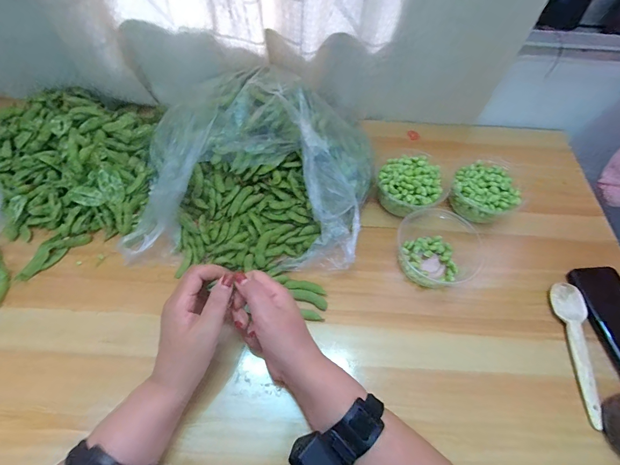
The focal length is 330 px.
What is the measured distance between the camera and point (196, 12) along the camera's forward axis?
1.667 ft

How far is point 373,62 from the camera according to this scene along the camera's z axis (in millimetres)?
567

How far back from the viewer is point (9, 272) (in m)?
0.447

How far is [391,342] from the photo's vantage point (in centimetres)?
44.4

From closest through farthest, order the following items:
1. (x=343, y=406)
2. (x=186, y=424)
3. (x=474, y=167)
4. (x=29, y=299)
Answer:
(x=343, y=406)
(x=186, y=424)
(x=29, y=299)
(x=474, y=167)

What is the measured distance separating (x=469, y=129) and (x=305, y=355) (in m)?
0.568

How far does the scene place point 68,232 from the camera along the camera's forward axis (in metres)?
0.474

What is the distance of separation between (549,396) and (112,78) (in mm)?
788

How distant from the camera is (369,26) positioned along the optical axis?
51.1cm

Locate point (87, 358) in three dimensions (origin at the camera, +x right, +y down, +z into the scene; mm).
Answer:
(-276, 157, 414)

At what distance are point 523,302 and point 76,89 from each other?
0.829 m

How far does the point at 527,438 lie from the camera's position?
399mm

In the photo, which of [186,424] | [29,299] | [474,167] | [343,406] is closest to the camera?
[343,406]

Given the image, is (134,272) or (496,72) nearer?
(134,272)

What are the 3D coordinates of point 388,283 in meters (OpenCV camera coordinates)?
(0.115, 0.075, 0.489)

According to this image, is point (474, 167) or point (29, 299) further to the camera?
point (474, 167)

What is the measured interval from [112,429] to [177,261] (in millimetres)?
216

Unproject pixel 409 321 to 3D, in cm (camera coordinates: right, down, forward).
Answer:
(14.0, 12.6, 46.8)

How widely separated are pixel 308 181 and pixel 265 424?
0.305 m

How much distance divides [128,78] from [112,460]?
0.558 meters

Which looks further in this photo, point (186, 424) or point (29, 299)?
point (29, 299)

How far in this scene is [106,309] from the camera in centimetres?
43.9

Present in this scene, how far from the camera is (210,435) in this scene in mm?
375
